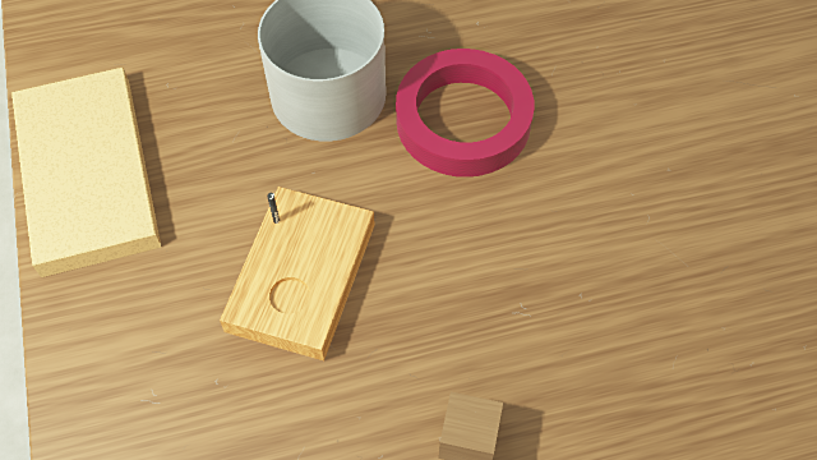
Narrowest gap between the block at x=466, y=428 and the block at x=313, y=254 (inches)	3.7
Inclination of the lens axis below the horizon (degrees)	60
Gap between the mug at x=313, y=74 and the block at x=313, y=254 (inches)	2.3
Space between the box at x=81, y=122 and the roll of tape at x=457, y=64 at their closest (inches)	7.7
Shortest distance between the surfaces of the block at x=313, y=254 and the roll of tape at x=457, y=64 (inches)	2.6
